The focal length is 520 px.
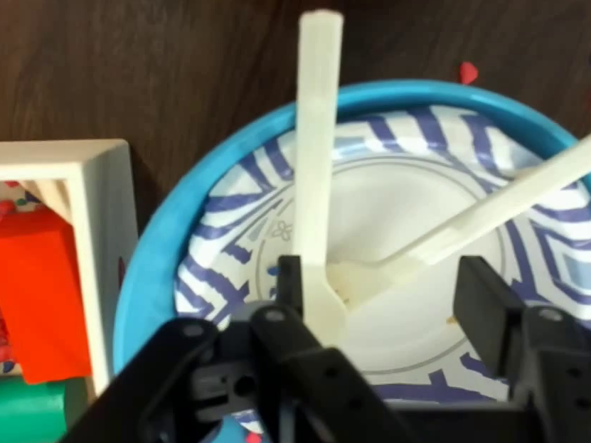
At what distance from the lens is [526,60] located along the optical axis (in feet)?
0.700

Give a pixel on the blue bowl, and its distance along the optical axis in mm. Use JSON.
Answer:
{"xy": [145, 289], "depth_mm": 158}

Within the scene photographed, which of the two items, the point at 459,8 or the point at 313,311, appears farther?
the point at 459,8

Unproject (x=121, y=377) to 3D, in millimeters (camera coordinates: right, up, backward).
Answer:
(-34, -30, -100)

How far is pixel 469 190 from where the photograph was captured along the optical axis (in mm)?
188

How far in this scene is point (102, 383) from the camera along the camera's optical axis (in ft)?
0.539

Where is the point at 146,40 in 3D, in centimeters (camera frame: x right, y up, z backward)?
(-5.7, 6.8, -19.8)

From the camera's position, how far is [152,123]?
205 mm

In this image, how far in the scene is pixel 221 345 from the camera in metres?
0.118

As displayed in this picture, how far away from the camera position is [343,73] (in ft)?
0.682

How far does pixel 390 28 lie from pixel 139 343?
0.486 feet

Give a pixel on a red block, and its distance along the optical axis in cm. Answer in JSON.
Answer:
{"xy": [36, 296], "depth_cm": 18.1}

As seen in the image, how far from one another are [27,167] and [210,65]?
84mm

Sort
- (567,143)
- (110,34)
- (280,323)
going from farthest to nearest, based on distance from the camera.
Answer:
(110,34)
(567,143)
(280,323)

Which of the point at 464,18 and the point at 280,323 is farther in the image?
the point at 464,18

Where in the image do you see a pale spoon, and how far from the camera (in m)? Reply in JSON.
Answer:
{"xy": [316, 131], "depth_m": 0.145}

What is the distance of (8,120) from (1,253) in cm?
5.7

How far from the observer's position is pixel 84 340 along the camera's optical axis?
0.617 ft

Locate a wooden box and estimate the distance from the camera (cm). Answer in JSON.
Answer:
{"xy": [109, 209], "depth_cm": 17.3}

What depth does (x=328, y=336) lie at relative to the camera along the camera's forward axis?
0.163 metres

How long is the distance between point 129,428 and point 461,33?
0.188 metres
